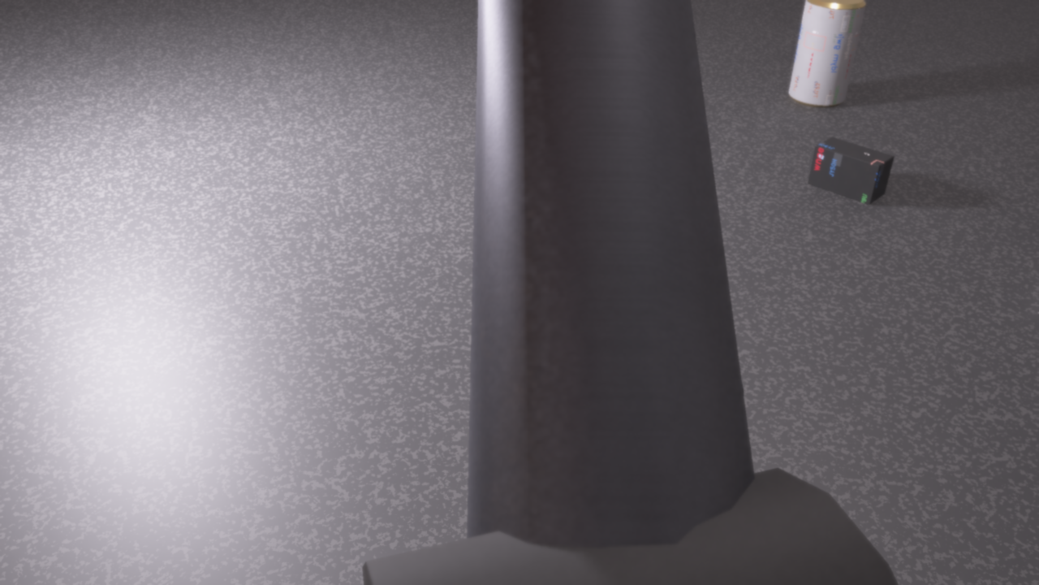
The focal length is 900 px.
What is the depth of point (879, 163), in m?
0.847
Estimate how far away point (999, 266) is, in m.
0.772
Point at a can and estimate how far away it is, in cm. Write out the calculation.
Position in the image: (825, 51)
Endpoints: (798, 46), (854, 56)
Size in pixels = √((854 - 798)² + (56 - 46)²) = 57 px
Physical size ≈ 6.4 cm
Distance from the camera = focal length · physical size / size in pixels = 900 · 6.4 / 57 = 101.1 cm
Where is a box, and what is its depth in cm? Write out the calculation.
Position in the image: (851, 170)
Endpoints: (813, 159), (887, 182)
Size in pixels = √((887 - 813)² + (182 - 159)²) = 77 px
Physical size ≈ 7.2 cm
Distance from the camera = focal length · physical size / size in pixels = 900 · 7.2 / 77 = 84.2 cm
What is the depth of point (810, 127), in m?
1.028
